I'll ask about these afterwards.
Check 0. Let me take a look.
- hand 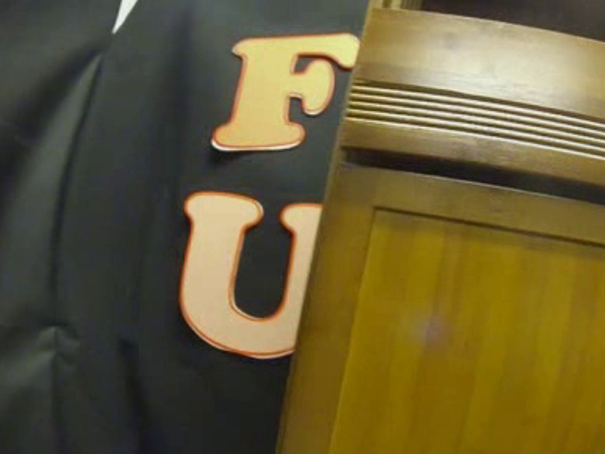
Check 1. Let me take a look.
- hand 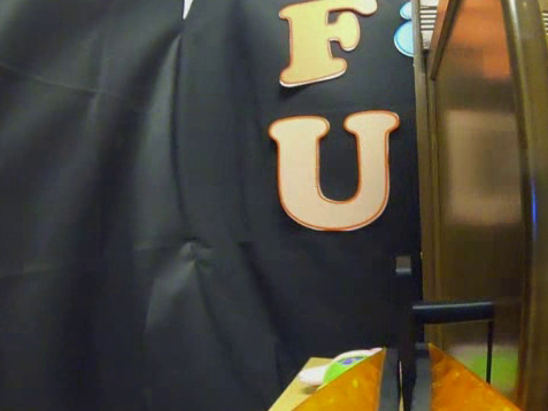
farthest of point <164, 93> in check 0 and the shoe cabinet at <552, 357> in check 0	Point <164, 93> in check 0.
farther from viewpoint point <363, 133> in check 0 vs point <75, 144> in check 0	Point <75, 144> in check 0.
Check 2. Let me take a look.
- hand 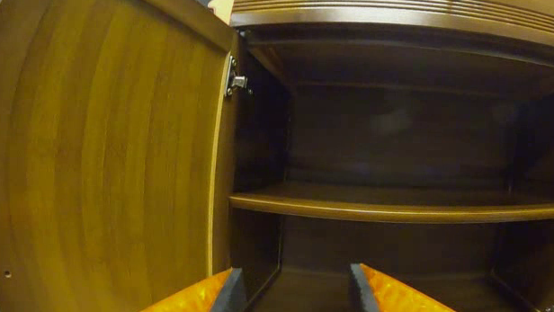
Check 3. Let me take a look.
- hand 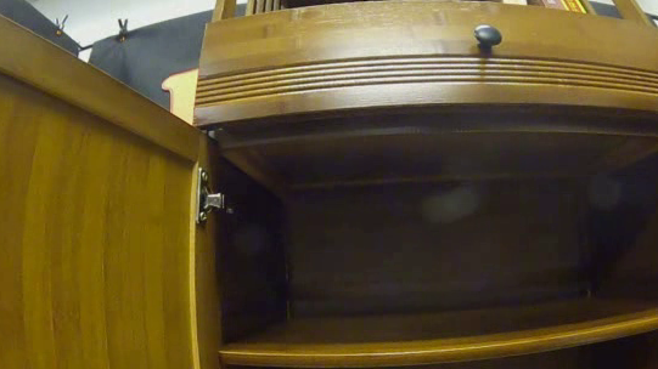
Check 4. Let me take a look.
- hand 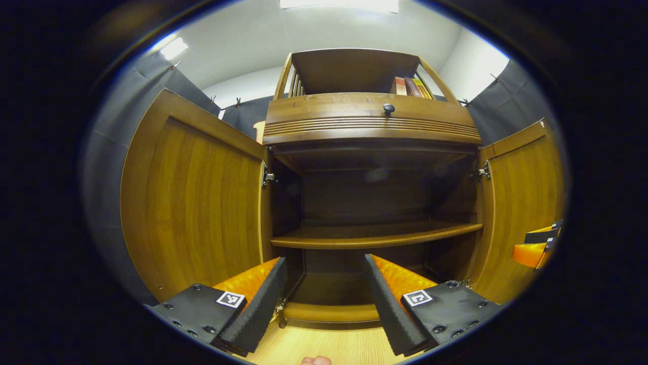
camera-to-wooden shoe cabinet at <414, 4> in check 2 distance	0.26 m.
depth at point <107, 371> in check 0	0.92 m.
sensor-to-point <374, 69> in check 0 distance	0.38 m.
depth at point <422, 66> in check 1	0.34 m.
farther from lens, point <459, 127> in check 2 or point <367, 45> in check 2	Point <459, 127> in check 2.
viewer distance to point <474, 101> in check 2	0.56 m.
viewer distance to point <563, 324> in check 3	0.31 m.
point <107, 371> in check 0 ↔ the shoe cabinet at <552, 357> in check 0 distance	0.87 m.
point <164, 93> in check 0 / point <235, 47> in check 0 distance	0.19 m.
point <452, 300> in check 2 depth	0.46 m.
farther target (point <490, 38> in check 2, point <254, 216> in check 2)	Point <254, 216> in check 2.
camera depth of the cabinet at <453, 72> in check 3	0.33 m.
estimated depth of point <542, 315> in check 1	0.08 m.
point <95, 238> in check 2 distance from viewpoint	0.18 m.
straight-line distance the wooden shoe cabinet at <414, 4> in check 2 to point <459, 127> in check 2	0.43 m.
